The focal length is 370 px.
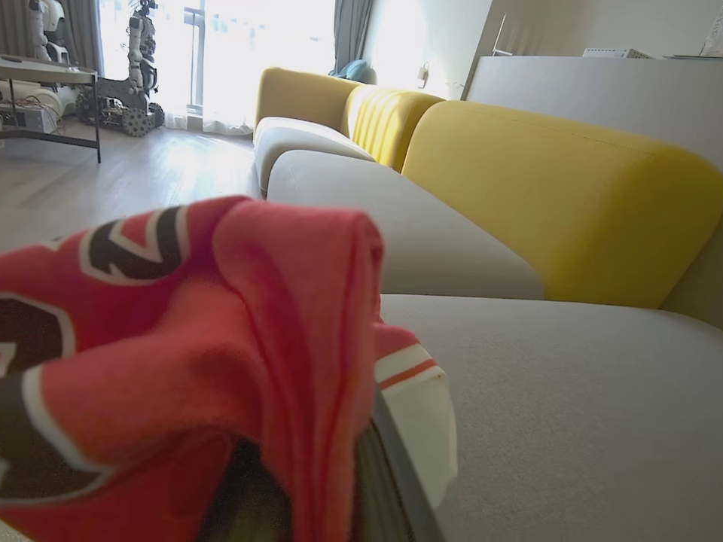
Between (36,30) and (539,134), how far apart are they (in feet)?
11.478

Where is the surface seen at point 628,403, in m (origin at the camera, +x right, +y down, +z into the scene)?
(0.330, 0.165, 0.481)

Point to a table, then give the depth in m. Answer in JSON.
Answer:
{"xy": [1, 67], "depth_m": 1.609}

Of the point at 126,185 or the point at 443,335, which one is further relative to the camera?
the point at 126,185

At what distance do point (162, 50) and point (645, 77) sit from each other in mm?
3828

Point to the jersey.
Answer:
(99, 361)

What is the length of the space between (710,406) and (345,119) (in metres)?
2.831

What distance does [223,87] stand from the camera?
3752 millimetres

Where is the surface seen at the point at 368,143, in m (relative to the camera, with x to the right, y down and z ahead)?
(0.036, -0.766, 2.354)

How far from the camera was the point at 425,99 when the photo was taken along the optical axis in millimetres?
1988

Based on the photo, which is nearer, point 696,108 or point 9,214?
point 696,108

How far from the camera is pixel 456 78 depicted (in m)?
2.174

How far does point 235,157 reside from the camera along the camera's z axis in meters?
3.066

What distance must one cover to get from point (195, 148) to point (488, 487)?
3.289m

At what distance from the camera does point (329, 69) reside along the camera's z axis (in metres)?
3.937

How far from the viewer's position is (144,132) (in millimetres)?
3041

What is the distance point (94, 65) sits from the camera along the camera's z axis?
3.116m

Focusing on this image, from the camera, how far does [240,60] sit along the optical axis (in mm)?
3690

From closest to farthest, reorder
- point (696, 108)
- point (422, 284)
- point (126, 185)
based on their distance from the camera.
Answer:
point (422, 284) < point (696, 108) < point (126, 185)
